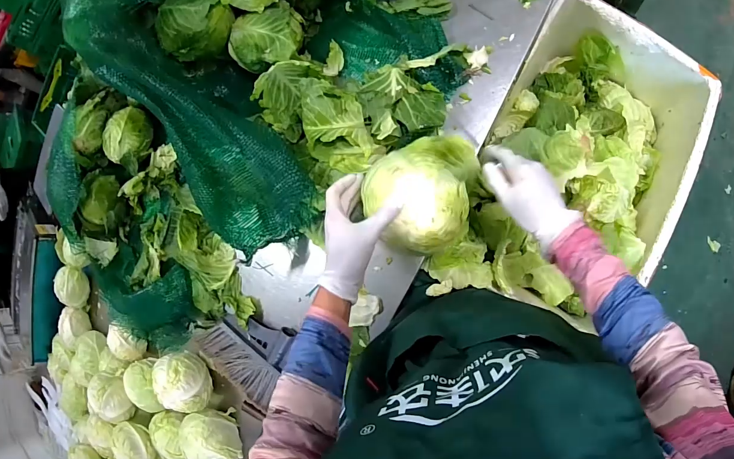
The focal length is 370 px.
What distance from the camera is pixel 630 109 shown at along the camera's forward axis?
2.202 ft

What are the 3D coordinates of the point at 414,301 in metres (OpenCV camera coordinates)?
(0.076, 0.118, 0.590)

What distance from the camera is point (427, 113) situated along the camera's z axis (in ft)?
1.719

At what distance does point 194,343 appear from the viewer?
0.657 metres

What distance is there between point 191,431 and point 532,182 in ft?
2.322

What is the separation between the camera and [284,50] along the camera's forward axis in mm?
544

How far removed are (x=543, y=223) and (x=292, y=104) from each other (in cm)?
44.7

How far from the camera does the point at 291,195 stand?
53.7 cm

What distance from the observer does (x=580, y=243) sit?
35.1 cm

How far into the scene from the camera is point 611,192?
1.946 feet

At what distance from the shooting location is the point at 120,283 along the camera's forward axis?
746 mm

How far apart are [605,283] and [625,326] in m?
0.053

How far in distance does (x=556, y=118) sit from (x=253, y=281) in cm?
63.5

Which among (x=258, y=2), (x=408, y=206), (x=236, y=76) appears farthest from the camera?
(x=236, y=76)

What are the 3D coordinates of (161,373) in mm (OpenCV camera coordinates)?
(-404, 273, 587)

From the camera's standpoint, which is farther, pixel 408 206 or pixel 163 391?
pixel 163 391

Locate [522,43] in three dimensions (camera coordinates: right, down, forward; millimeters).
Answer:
(252, -314, 521)

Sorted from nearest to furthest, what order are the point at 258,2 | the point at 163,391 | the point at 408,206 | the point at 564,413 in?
1. the point at 564,413
2. the point at 408,206
3. the point at 258,2
4. the point at 163,391

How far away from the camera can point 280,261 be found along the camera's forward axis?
63.5 cm

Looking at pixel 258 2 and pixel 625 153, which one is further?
pixel 625 153

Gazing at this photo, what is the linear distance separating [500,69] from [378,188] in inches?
11.99

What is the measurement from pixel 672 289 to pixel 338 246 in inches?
55.46

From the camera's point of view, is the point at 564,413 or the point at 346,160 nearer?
the point at 564,413
